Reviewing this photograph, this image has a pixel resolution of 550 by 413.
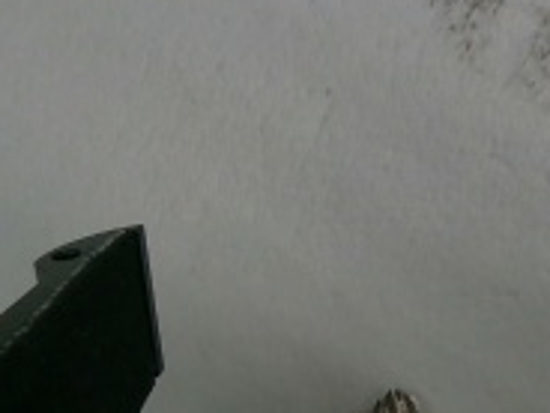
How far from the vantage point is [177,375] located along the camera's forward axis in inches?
5.21

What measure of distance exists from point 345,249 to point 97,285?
0.06 metres

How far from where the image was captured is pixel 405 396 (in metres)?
0.12

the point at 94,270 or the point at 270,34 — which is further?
the point at 270,34

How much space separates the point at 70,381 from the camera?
3.01 inches

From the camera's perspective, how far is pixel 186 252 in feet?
0.46

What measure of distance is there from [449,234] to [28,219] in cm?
9.1

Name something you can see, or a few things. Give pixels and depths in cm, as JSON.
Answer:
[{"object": "white felt mat", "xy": [357, 91], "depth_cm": 14.6}]

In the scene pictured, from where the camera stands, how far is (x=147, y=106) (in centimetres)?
15.6

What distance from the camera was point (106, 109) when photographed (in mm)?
158

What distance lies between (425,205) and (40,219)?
0.273 ft

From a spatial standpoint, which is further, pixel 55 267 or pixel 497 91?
pixel 497 91

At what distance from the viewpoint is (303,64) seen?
0.497 feet

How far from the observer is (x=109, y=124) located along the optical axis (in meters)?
0.16

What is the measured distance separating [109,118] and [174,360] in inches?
2.30

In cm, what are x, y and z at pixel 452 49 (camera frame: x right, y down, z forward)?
(4.1, -3.6, 14.5)

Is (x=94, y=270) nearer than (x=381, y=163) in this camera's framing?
Yes

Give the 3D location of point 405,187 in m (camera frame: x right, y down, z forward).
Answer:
(0.028, -0.004, 0.135)
